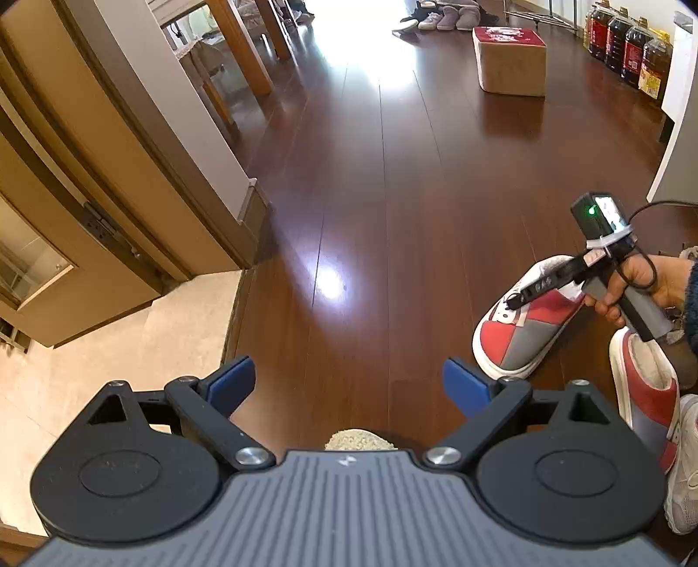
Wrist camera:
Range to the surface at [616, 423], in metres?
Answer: Estimated at 0.060 m.
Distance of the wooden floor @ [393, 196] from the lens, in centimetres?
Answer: That's 70.9 cm.
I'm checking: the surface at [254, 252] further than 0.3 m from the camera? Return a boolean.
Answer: True
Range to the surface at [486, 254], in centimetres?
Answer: About 57.6 cm from the camera.
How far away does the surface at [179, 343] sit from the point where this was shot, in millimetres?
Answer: 638 mm or so.
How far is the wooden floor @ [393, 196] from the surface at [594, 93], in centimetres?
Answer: Best guess: 95.2 cm.
